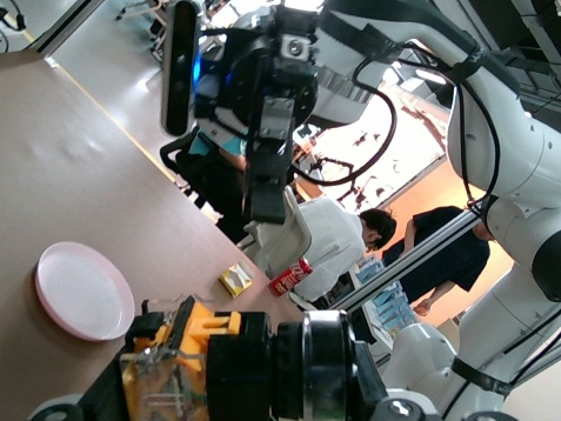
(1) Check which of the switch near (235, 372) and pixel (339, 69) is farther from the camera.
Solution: pixel (339, 69)
